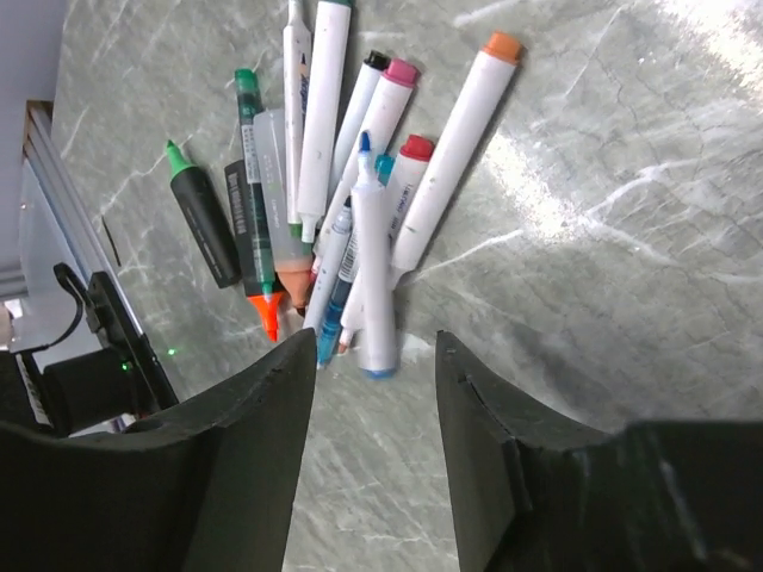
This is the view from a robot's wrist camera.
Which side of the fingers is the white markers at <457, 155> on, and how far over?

0.029 m to the right

